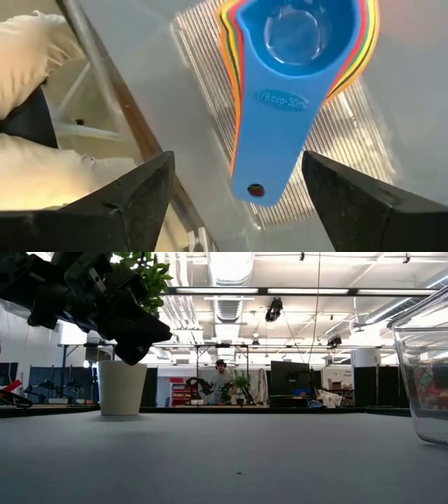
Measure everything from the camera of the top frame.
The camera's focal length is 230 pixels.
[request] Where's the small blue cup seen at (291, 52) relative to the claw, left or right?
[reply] right
